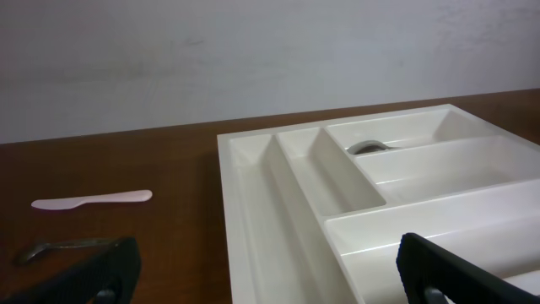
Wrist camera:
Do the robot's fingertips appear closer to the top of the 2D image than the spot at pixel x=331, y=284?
yes
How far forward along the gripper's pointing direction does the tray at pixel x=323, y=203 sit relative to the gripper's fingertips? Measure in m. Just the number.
0.23
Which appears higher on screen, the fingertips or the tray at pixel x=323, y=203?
the tray at pixel x=323, y=203
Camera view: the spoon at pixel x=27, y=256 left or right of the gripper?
left
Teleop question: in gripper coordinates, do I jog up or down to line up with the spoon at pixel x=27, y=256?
down
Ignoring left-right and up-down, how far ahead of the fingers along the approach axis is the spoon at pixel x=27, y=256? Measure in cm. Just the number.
15
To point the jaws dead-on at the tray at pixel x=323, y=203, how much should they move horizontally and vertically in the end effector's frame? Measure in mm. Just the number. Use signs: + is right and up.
69, -148
